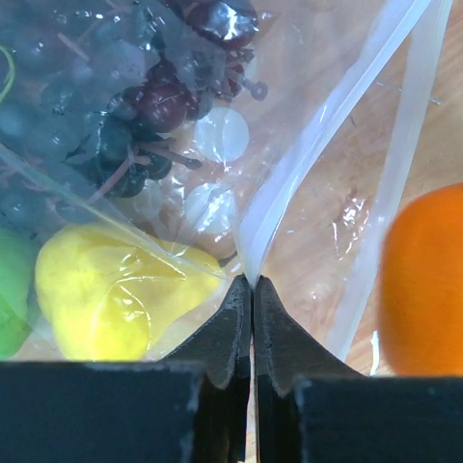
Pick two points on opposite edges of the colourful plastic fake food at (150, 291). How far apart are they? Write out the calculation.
True size: about 8.4 cm
Edges: (37, 291), (214, 291)
Apparent size = 214 - 37 = 177 px
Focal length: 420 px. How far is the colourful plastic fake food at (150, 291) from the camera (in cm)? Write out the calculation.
Depth = focal length * true size / apparent size = 420 * 8.4 / 177 = 19.9 cm
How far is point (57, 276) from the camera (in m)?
0.179
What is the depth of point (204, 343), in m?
0.085
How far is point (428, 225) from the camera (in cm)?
11.7
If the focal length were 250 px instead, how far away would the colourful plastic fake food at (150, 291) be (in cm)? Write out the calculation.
Depth = focal length * true size / apparent size = 250 * 8.4 / 177 = 11.9 cm
